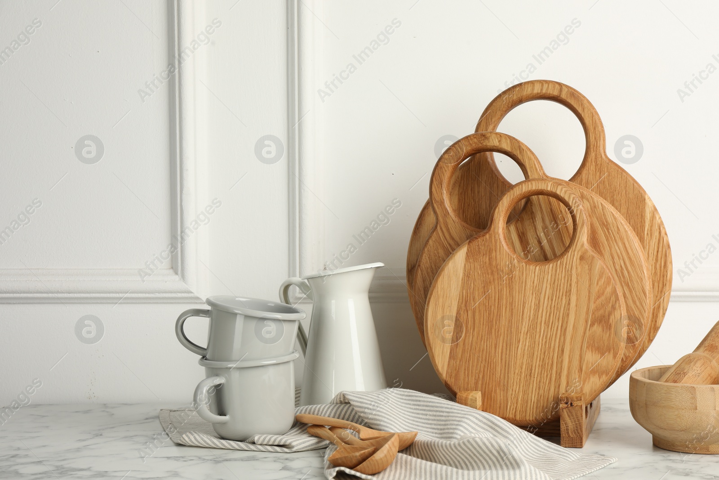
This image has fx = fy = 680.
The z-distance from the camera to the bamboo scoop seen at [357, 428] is 72.1 cm.
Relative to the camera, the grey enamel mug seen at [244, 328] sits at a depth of 73.5 cm.
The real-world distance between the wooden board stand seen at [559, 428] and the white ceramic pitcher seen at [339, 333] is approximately 27.9 cm.
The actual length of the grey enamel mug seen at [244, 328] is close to 13.4 cm.
